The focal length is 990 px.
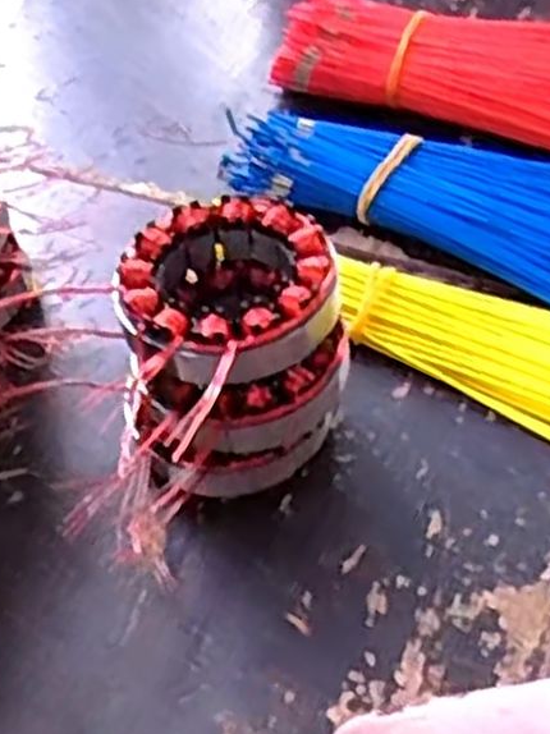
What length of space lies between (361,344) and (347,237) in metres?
0.08

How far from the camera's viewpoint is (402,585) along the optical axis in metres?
0.40

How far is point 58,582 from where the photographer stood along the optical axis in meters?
0.41

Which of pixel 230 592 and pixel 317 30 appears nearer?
pixel 230 592

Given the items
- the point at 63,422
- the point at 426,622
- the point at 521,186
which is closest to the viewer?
the point at 426,622

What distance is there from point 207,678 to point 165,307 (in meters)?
0.14

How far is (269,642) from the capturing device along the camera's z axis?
15.21 inches

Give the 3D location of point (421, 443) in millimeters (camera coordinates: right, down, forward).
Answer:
(63, 32, 440)

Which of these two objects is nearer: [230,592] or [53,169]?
[230,592]

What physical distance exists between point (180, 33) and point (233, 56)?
51mm

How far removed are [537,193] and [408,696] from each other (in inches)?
10.35

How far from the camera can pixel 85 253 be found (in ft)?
1.74

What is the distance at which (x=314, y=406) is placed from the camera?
1.317 ft

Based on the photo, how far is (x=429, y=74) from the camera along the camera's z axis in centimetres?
56.2

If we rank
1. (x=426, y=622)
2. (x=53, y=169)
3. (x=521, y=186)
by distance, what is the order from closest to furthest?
(x=426, y=622)
(x=521, y=186)
(x=53, y=169)

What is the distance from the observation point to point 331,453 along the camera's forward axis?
0.44m

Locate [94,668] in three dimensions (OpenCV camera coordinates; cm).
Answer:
(-6.9, 11.4, 38.6)

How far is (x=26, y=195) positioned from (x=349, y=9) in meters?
0.23

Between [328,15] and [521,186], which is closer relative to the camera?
[521,186]

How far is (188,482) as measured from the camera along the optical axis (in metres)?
0.40

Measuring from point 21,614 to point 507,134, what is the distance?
0.36 metres

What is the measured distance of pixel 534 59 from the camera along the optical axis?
21.76 inches

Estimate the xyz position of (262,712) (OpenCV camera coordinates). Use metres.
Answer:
(-0.005, 0.123, 0.368)
